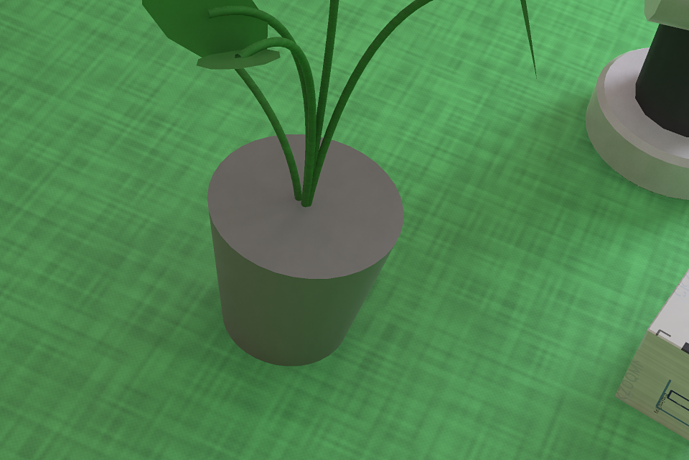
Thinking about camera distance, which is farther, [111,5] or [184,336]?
[111,5]

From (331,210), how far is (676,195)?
27.8 centimetres

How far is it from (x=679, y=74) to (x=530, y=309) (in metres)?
0.177

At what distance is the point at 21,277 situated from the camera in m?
0.789

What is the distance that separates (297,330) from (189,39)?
0.661ft

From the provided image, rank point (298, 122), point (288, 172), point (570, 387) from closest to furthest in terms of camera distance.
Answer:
point (288, 172), point (570, 387), point (298, 122)

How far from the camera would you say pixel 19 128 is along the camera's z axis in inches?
34.10

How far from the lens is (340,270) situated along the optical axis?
2.310 feet

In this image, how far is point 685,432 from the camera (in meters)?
0.777

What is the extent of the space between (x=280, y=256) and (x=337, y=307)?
46mm

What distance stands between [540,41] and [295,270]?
0.373m

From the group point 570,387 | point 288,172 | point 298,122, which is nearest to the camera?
point 288,172

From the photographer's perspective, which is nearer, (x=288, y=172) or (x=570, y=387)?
(x=288, y=172)

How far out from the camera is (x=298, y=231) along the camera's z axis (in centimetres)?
71.7

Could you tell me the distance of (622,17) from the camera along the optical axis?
1.031 meters

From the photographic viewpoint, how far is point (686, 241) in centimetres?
88.5

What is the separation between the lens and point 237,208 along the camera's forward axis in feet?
2.368

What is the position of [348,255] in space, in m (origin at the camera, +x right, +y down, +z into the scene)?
(0.002, 0.013, 0.711)

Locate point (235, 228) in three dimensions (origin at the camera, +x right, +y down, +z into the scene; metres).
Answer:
(-0.055, -0.001, 0.712)

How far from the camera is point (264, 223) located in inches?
28.26

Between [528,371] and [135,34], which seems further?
[135,34]

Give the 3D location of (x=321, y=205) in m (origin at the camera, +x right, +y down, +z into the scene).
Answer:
(-0.012, -0.013, 0.732)

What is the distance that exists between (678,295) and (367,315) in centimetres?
17.3
